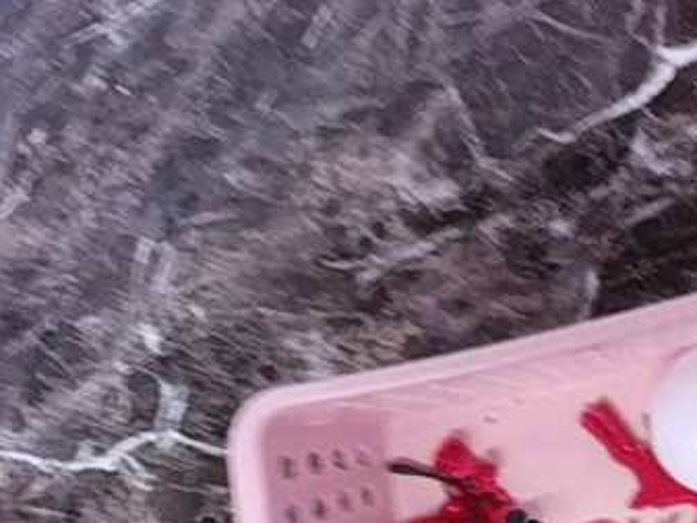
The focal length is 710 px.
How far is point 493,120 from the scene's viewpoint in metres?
0.28

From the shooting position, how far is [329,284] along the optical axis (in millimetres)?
296

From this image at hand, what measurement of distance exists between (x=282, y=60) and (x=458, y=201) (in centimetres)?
11.6

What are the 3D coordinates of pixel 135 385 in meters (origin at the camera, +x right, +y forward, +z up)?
(-0.104, 0.335, -0.062)

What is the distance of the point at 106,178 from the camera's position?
1.208ft

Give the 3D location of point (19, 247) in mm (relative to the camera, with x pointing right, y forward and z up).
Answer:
(-197, 395, 6)

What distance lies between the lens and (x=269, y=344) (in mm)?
304

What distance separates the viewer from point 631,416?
22.8 cm

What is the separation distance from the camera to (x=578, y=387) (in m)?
0.24

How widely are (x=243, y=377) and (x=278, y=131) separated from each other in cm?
11.3

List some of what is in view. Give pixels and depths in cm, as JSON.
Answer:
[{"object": "pink basket", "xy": [542, 356], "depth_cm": 17.2}]

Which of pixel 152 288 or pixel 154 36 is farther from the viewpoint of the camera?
pixel 154 36

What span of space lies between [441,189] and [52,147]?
247 mm

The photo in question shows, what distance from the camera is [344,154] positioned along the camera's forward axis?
0.30 meters

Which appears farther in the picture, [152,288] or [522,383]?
[152,288]

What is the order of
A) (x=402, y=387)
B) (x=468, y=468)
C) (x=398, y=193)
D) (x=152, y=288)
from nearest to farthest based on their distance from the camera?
(x=402, y=387), (x=468, y=468), (x=398, y=193), (x=152, y=288)

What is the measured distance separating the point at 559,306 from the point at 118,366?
0.705ft

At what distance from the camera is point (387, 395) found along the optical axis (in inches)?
8.10
